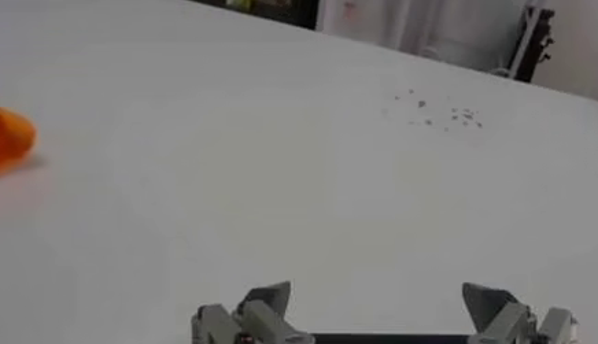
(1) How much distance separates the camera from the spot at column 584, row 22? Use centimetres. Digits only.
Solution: 162.6
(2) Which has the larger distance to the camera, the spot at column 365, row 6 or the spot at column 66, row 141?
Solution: spot at column 365, row 6
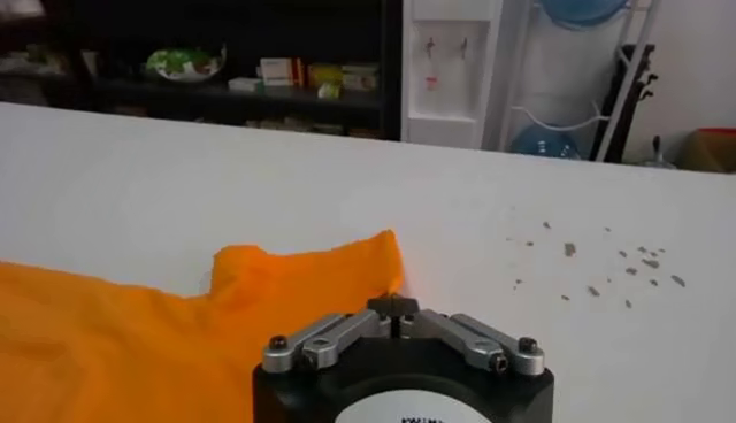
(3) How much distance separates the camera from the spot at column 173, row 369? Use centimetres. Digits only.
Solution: 20.8
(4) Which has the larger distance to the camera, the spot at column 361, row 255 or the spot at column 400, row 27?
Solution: spot at column 400, row 27
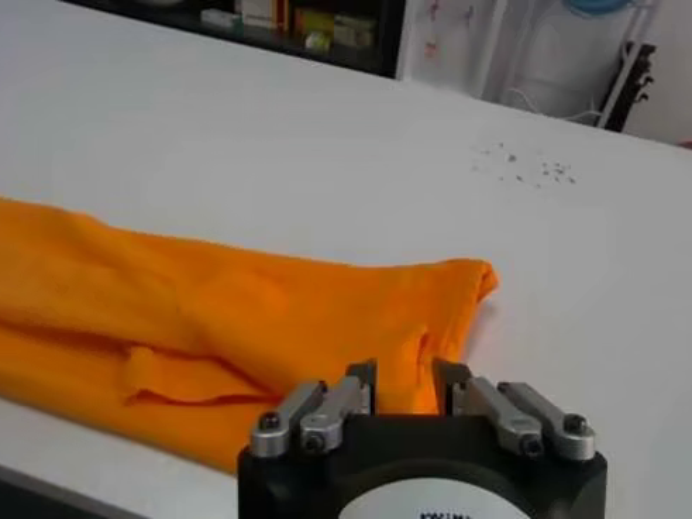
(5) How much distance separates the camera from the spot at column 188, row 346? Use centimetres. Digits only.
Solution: 28.7
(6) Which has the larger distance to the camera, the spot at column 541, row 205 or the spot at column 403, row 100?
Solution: spot at column 403, row 100
